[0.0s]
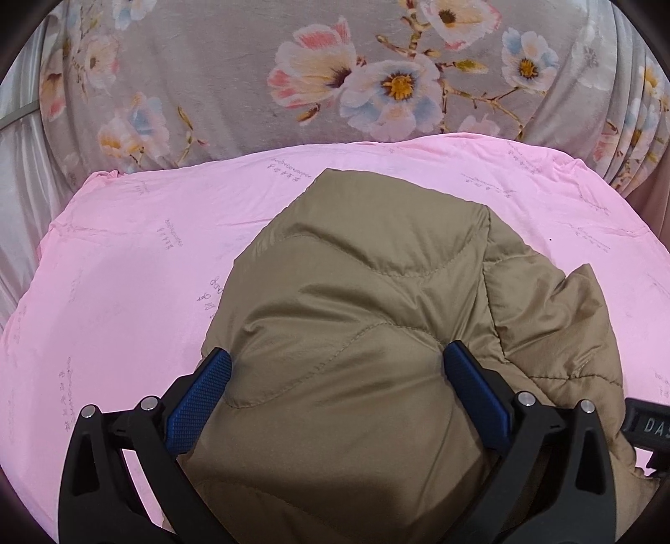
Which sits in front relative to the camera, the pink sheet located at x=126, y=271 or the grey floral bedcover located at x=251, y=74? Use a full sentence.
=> In the comparison between the pink sheet located at x=126, y=271 and the grey floral bedcover located at x=251, y=74, the closer to the camera is the pink sheet.
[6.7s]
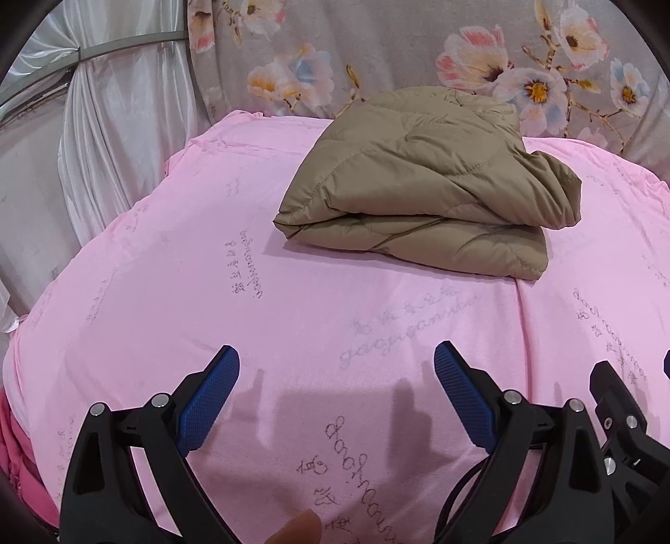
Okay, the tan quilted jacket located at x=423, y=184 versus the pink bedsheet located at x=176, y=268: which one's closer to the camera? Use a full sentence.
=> Between the tan quilted jacket located at x=423, y=184 and the pink bedsheet located at x=176, y=268, the one more in the foreground is the tan quilted jacket.
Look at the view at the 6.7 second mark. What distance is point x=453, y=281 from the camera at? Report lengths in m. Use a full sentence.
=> Looking through the camera, point x=453, y=281 is about 0.185m away.
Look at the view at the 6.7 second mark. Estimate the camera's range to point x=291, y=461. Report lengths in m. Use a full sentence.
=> The camera is separated from point x=291, y=461 by 0.107m.
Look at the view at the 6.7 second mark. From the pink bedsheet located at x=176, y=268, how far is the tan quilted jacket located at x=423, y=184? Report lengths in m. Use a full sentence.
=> A string stretched from the pink bedsheet located at x=176, y=268 to the tan quilted jacket located at x=423, y=184 would measure 0.256m.
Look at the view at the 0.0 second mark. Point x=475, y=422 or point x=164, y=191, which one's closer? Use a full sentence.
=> From the camera's viewpoint, the closer of point x=164, y=191 and point x=475, y=422 is point x=475, y=422.
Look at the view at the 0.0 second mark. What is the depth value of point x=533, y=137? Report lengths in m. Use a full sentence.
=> The distance between the lens and point x=533, y=137 is 0.430m.
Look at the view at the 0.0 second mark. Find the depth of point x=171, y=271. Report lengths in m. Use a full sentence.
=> The distance between the lens and point x=171, y=271 is 0.285m.
